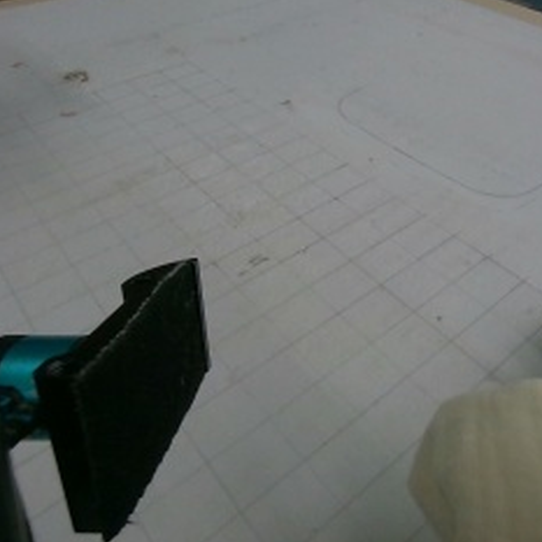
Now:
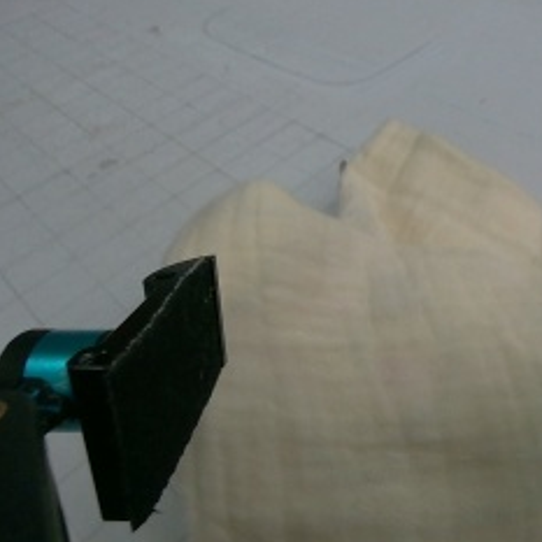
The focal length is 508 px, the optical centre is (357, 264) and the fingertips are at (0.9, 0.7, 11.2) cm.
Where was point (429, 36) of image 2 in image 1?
out of view
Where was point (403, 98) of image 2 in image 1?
out of view
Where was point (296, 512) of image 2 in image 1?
out of view
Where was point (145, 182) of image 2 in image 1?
[302, 290]
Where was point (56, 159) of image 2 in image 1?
[201, 246]
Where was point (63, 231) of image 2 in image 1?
[219, 341]
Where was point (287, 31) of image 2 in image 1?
[427, 123]
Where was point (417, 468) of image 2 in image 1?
out of view
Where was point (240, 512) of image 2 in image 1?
out of view
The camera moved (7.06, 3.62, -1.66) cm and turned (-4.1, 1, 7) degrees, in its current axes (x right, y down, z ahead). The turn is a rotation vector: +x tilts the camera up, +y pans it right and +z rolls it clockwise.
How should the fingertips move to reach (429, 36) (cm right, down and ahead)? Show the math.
Same point in image 1: out of view, so can't triangulate
Depth ≈ 30.6 cm
Right of the camera ≈ 4.3 cm
Down from the camera ≈ -13.9 cm
From the fingertips = (right, down, depth) - fingertips = (4.3, -13.9, 30.6) - (0.9, 0.7, 11.2) = (3.4, -14.6, 19.4) cm
Would closing now pinch that exact spot? no
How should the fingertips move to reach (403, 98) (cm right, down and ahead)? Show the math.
Same point in image 1: out of view, so can't triangulate
Depth ≈ 26.2 cm
Right of the camera = (x - centre x) * depth / focal length = (403 - 357) * 26.2 / 508 = 2.4 cm
Down from the camera = (y - centre y) * depth / focal length = (98 - 264) * 26.2 / 508 = -8.6 cm
From the fingertips = (right, down, depth) - fingertips = (2.4, -8.6, 26.2) - (0.9, 0.7, 11.2) = (1.5, -9.3, 15.0) cm
Would closing now pinch that exact spot? no
